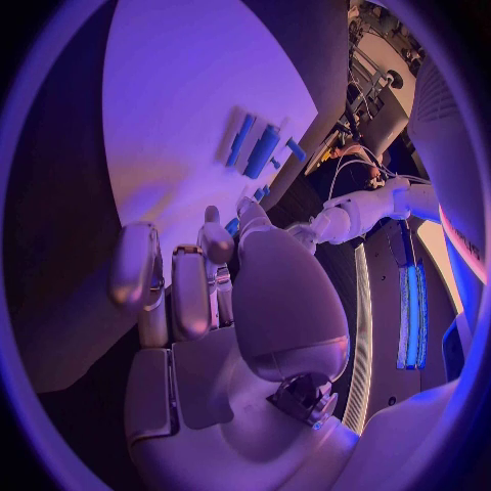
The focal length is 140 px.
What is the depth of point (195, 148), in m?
0.112
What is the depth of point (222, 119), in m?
0.107
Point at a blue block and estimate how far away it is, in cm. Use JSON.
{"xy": [270, 138], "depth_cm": 13.7}
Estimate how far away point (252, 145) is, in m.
0.146
